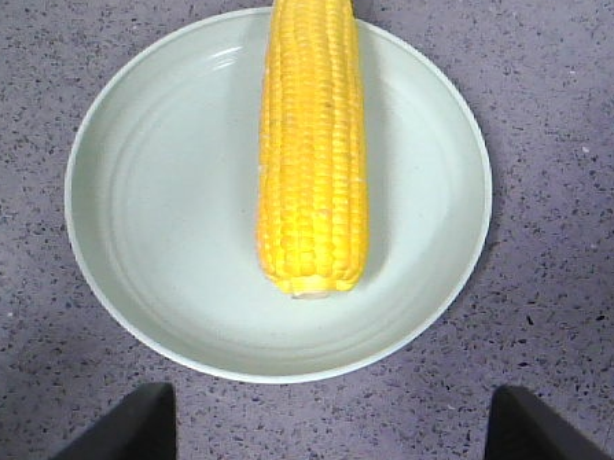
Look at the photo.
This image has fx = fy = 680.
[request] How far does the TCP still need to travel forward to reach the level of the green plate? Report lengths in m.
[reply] 0.218
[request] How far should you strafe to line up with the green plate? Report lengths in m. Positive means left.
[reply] +0.082
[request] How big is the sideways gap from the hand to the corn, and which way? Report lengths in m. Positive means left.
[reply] +0.008
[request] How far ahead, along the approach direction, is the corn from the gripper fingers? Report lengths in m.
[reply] 0.174
